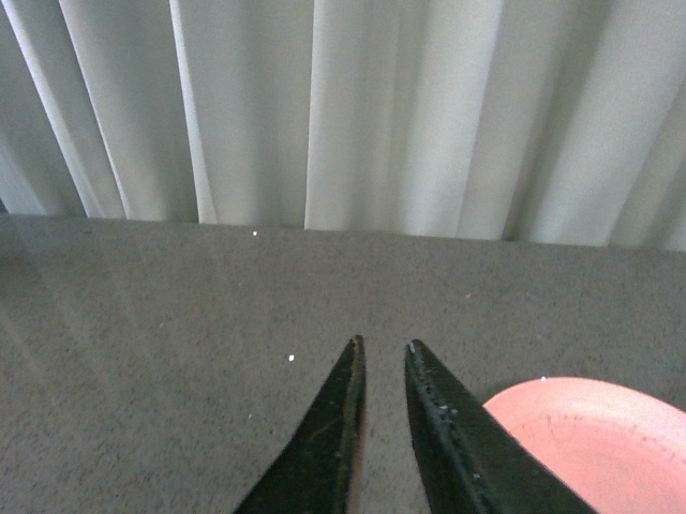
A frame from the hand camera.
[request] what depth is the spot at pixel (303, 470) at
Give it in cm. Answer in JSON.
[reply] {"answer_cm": 6.1}
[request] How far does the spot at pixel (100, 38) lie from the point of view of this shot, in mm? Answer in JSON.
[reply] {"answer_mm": 458}
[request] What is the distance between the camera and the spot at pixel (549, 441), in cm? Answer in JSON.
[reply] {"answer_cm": 33.1}
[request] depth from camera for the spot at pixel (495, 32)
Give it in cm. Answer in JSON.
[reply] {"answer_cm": 42.4}
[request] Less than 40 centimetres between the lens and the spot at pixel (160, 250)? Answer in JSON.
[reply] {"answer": false}
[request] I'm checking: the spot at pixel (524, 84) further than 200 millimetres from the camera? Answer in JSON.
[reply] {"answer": true}
